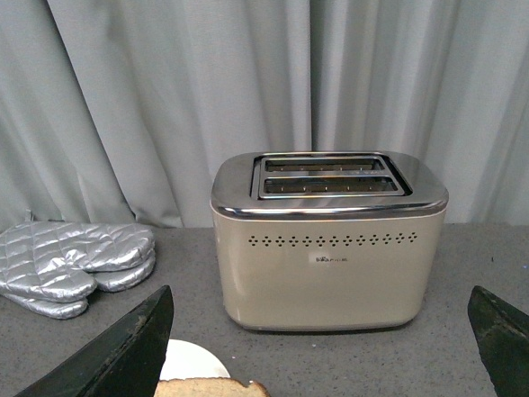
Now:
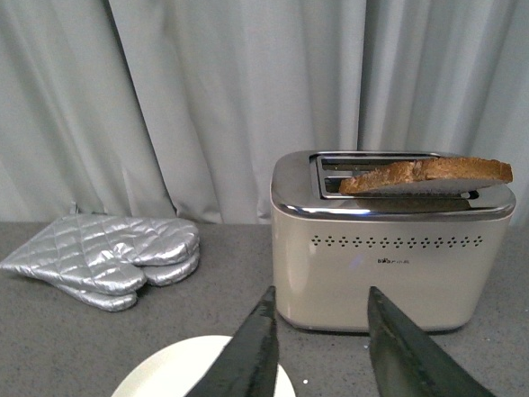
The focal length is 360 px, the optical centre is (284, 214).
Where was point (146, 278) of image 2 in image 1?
[96, 284]
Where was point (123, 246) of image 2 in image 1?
[76, 252]
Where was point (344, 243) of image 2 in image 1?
[280, 243]
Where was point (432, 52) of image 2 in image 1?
[380, 54]
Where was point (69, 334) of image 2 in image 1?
[14, 344]
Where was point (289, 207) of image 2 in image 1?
[227, 209]
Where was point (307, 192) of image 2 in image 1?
[244, 193]
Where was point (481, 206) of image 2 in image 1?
[415, 203]
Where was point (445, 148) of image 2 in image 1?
[397, 147]
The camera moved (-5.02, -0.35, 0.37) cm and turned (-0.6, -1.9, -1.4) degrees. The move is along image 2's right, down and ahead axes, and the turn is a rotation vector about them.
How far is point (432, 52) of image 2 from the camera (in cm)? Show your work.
In image 1: (380, 54)
Lens distortion: small
With the camera's turn undone = (380, 54) rotated by (0.6, 1.9, 1.4) degrees = (397, 50)
Parallax in x = 397 - 432 = -35 px
Pixels from centre = 397 - 284 = 113 px
Depth = (focal length * move right - pixels from centre * move ahead) / parallax = (360 * (-5.02) - 113 * 0.37) / (-35) = (-1807.2 - 41.81) / (-35) = -1849.01 / (-35) = 52.8 cm
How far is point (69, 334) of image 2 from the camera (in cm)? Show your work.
In image 1: (14, 344)
Lens distortion: small
With the camera's turn undone = (14, 344) rotated by (0.6, 1.9, 1.4) degrees = (30, 330)
Parallax in x = 30 - 69 = -39 px
Pixels from centre = 30 - 284 = -254 px
Depth = (focal length * move right - pixels from centre * move ahead) / parallax = (360 * (-5.02) - (-254) * 0.37) / (-39) = (-1807.2 - (-93.98)) / (-39) = -1713.22 / (-39) = 43.9 cm
